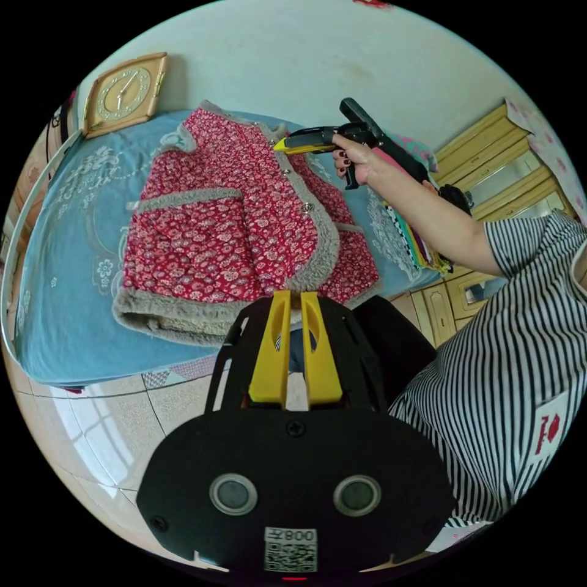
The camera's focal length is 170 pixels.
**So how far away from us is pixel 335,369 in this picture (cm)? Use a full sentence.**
The z-distance from the camera to pixel 335,369 is 7.4 centimetres.

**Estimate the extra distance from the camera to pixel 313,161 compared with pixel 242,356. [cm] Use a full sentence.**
Along the optical axis, pixel 313,161 is offset behind pixel 242,356 by 49.4 centimetres.

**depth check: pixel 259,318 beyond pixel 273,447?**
yes

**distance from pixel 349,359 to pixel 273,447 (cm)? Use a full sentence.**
A string stretched from pixel 349,359 to pixel 273,447 would measure 5.1 centimetres.

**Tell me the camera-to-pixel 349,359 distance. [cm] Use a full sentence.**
Measured from the camera, pixel 349,359 is 7.7 centimetres away.

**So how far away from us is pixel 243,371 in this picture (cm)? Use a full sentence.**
Along the camera's viewing axis, pixel 243,371 is 7.1 centimetres out.

